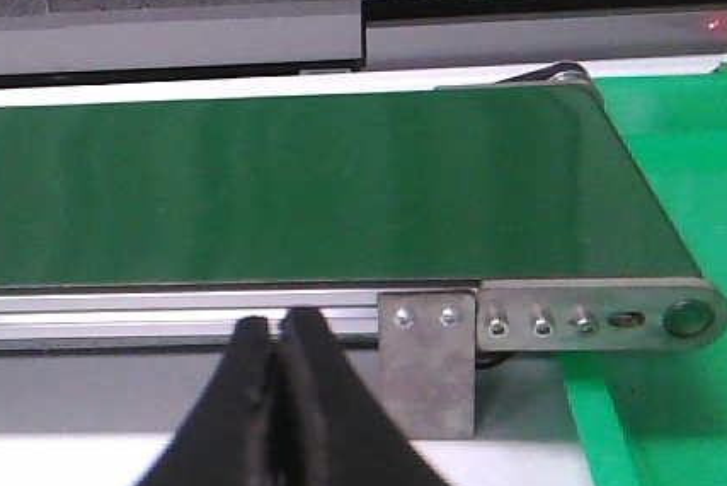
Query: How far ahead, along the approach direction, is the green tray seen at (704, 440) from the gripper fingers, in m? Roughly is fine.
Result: Roughly 0.15 m.
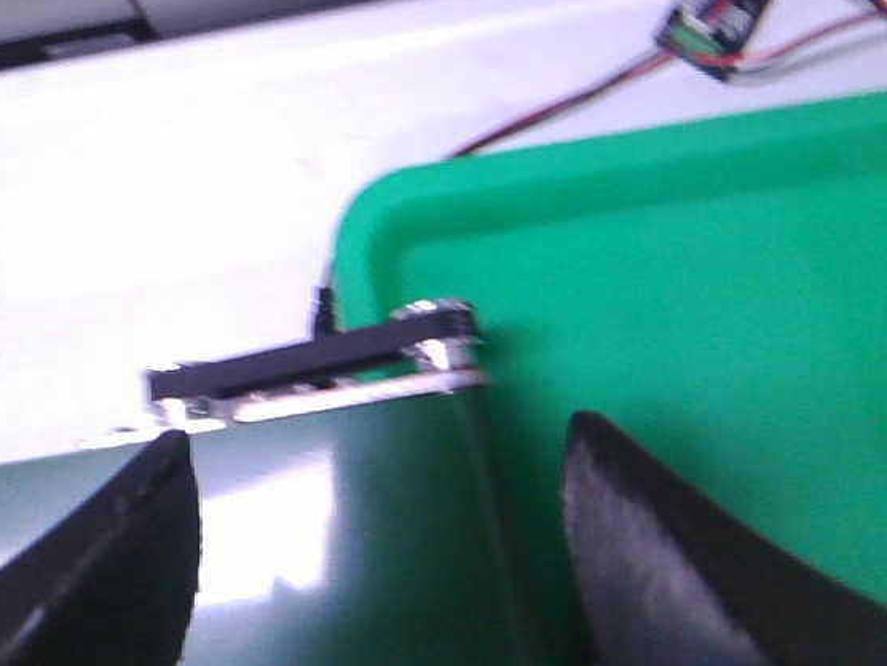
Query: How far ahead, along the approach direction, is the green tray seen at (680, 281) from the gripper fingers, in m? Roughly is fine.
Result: Roughly 0.19 m.
